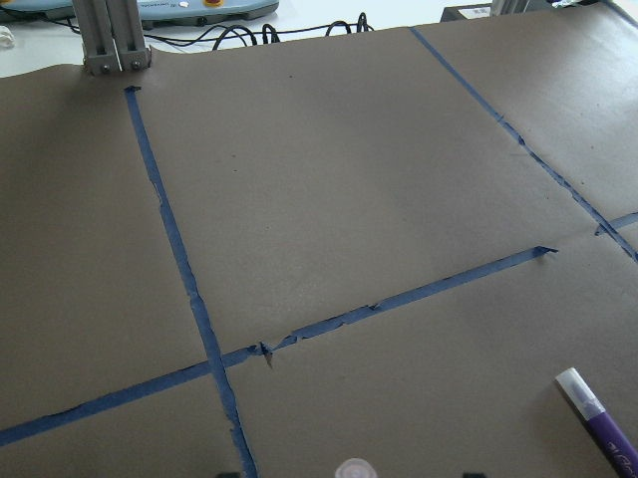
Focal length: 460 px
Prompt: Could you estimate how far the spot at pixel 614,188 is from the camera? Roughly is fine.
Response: roughly 50 centimeters

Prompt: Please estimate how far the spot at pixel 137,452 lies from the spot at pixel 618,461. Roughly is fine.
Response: roughly 32 centimeters

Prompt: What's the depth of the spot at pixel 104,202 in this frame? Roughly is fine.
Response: roughly 41 centimeters

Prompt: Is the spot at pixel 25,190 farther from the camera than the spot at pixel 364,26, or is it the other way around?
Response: the spot at pixel 364,26

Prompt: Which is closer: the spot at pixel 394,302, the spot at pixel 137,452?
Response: the spot at pixel 137,452

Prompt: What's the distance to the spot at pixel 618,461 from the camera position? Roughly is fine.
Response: roughly 32 centimeters

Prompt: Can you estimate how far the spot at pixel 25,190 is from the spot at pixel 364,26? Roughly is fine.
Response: roughly 53 centimeters

